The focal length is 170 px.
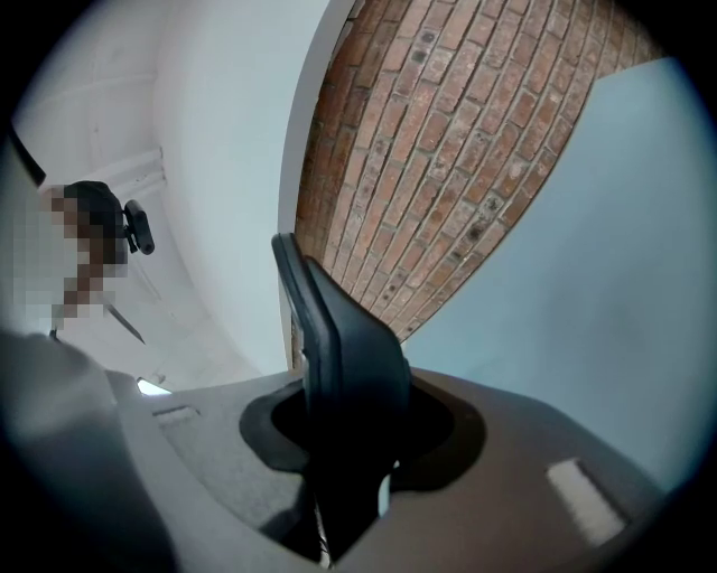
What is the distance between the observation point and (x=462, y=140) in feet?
1.042

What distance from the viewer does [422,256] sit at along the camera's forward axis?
21.54 inches

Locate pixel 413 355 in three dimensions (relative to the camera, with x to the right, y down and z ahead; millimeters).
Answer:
(207, 293, 647)

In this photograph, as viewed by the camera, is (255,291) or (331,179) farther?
(255,291)

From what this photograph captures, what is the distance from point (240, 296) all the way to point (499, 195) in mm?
1431

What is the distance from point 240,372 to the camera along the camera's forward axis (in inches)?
120.89

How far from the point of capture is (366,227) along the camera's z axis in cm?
56.7

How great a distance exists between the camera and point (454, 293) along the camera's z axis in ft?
1.884

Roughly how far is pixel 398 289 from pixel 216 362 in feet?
12.981

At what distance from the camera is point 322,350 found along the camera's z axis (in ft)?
0.248

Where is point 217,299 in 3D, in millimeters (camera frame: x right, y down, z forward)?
(-1443, 159, 1393)

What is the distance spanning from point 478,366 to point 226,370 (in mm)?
4492

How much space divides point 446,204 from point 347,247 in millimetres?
376

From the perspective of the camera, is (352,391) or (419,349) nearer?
(352,391)

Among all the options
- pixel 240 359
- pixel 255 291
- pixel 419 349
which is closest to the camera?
pixel 419 349

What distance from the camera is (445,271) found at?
0.543 metres

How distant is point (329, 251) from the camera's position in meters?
0.688

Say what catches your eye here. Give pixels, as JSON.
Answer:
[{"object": "calculator", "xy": [336, 326]}]
